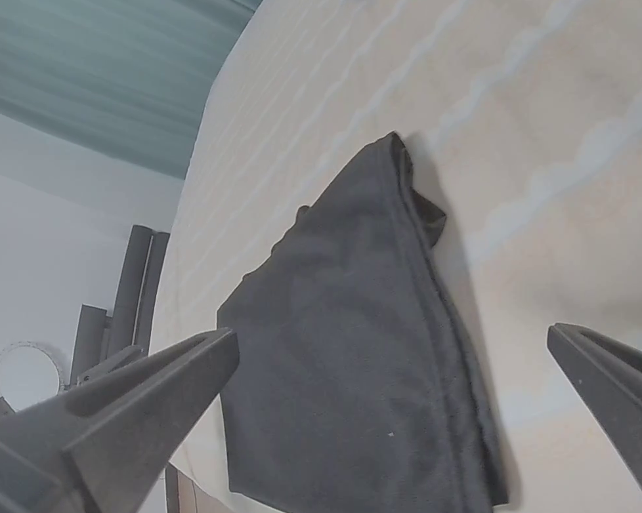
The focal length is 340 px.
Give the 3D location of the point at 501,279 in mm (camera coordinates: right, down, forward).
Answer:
(80, 13, 142)

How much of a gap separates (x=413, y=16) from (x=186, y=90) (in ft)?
6.66

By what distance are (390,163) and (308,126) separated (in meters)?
0.19

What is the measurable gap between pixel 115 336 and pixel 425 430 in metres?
2.42

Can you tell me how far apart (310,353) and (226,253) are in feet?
1.00

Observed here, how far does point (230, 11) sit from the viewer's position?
4.570 ft

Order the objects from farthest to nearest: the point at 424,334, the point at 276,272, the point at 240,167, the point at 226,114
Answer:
the point at 226,114 → the point at 240,167 → the point at 276,272 → the point at 424,334

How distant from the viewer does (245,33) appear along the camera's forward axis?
1156 mm

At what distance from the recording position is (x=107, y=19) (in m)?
1.38

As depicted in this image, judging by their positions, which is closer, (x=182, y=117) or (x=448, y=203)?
(x=448, y=203)

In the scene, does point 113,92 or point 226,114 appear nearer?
point 226,114

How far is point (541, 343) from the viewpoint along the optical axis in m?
0.12

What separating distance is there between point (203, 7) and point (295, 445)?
6.003 feet

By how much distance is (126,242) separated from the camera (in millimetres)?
2605

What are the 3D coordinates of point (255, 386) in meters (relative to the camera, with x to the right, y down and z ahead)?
(-0.060, 0.117, 0.312)

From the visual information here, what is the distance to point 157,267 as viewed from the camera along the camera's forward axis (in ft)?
7.99

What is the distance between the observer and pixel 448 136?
181mm

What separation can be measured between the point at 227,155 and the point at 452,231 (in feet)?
2.00

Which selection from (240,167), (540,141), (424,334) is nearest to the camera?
(540,141)

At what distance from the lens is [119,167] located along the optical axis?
2406 millimetres

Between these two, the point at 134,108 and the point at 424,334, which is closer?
the point at 424,334

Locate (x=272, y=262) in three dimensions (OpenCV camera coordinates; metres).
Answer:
(-0.043, 0.006, 0.315)

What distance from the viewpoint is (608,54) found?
98mm
